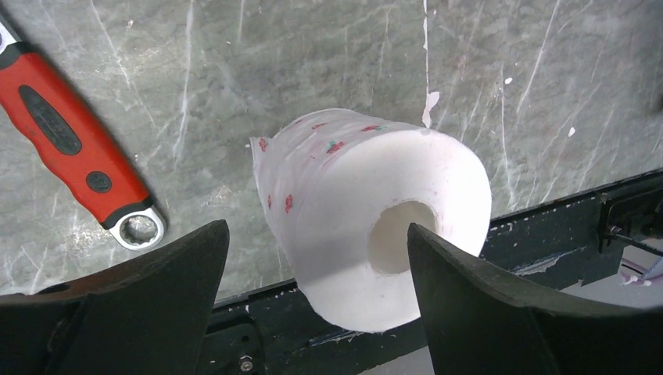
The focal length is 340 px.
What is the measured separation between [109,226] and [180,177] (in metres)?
0.053

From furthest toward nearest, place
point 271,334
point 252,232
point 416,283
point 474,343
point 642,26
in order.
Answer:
point 642,26 > point 271,334 > point 252,232 > point 416,283 > point 474,343

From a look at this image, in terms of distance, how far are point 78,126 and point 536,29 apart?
1.167 ft

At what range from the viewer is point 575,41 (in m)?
0.311

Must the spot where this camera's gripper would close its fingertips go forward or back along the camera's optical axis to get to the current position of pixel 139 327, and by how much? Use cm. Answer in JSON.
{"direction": "back", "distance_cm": 6.9}

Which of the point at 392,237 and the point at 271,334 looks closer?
the point at 392,237

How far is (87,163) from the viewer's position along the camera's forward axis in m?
0.198

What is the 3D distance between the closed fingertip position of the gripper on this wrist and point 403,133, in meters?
0.057

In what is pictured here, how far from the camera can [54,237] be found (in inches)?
8.53

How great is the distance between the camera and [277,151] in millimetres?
208

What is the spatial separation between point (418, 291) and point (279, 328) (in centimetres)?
19.9

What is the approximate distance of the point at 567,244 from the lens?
39.1 centimetres

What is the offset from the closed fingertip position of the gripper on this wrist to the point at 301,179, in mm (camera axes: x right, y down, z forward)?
(-8, -22, 9)

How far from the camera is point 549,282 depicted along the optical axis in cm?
39.7

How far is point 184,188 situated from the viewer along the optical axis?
0.235 metres

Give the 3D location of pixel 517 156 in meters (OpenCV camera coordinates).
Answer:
(0.183, -0.032, 0.329)

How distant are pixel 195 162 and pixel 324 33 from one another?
127 millimetres

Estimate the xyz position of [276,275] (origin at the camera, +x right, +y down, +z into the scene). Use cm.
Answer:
(-4.5, 7.1, 27.9)

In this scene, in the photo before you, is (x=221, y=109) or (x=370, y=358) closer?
(x=221, y=109)

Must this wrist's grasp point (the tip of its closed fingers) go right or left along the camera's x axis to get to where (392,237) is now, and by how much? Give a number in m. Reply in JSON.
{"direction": "right", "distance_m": 0.036}

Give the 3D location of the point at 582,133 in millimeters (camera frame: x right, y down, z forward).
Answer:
(264, -59, 350)

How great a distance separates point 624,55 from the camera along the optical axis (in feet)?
1.104

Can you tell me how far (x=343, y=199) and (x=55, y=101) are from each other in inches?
6.68

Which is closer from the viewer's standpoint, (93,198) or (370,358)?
(93,198)

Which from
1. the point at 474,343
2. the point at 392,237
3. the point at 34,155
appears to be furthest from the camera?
the point at 34,155

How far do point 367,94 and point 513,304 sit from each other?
217 mm

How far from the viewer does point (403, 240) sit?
16.8cm
